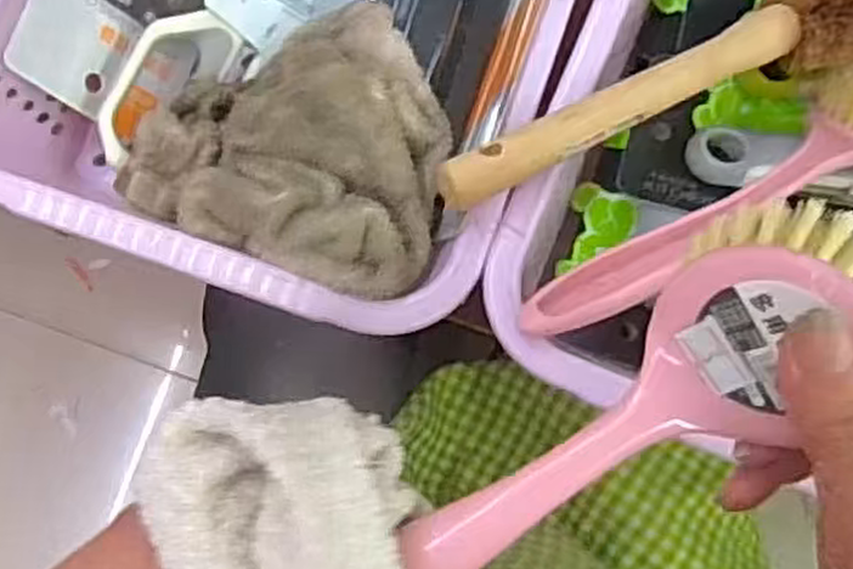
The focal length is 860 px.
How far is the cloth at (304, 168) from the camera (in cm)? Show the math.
Opposite edges: (136, 132), (434, 249)
Actual size ~ 13.6 cm
Size in the image = sqrt((434 - 136)**2 + (249 - 132)**2) = 320 px
Distance = focal length * actual size / size in the image = 860 * 13.6 / 320 = 36.5 cm
